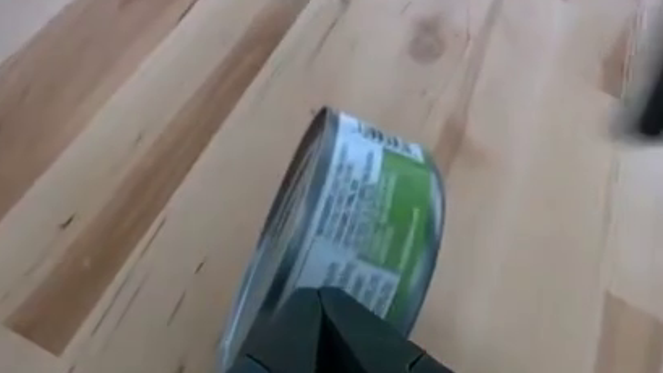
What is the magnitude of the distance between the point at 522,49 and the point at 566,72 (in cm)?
2.8

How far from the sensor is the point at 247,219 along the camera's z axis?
0.202 metres

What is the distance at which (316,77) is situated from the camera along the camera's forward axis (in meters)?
0.252

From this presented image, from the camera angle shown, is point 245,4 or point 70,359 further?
point 245,4

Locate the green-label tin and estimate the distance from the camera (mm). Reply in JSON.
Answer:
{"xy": [355, 242], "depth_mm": 116}

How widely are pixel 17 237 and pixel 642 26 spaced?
1.246 feet

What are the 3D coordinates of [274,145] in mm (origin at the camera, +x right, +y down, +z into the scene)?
(-25, -17, 225)

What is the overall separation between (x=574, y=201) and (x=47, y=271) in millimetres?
233

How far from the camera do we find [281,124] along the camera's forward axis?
9.10 inches

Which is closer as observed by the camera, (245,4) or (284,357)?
(284,357)

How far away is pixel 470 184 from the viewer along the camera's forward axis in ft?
0.817

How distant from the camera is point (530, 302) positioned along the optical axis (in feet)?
0.743

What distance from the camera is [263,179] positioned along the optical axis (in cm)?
21.4

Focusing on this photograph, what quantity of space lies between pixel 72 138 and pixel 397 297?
0.146 metres

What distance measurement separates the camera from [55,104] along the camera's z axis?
7.89 inches

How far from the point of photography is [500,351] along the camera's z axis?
21.0 centimetres

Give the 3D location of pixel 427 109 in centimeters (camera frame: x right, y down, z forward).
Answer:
(4.5, -3.7, 26.4)

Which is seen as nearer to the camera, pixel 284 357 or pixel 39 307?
pixel 284 357
